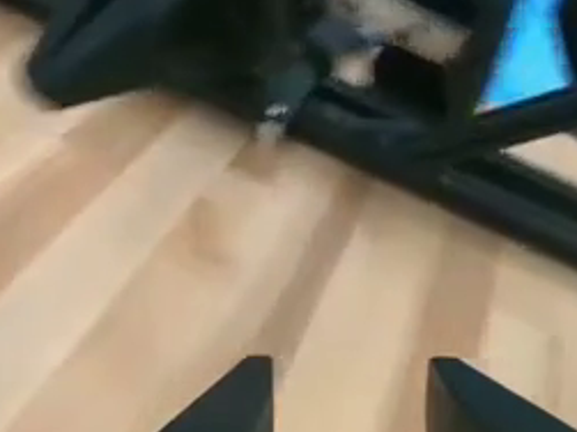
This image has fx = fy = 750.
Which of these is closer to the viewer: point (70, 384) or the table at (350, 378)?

point (70, 384)

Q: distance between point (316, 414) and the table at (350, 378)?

0.030 m

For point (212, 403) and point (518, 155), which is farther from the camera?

point (518, 155)

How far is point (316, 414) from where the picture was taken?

0.332 m

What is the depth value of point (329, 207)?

0.455 m

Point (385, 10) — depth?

0.210 m

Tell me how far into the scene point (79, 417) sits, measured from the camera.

0.297 m

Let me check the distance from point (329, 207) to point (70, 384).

0.203 m

